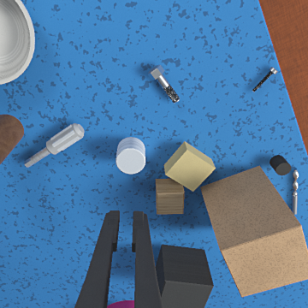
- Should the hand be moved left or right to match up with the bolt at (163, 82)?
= right
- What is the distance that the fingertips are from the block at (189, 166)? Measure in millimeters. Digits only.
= 132
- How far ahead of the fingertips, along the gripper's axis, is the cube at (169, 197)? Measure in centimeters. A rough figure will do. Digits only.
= 10
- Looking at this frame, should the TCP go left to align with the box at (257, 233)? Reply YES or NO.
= NO
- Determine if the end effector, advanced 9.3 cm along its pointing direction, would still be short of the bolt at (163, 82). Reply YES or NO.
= YES
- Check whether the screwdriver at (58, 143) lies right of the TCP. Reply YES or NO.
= NO
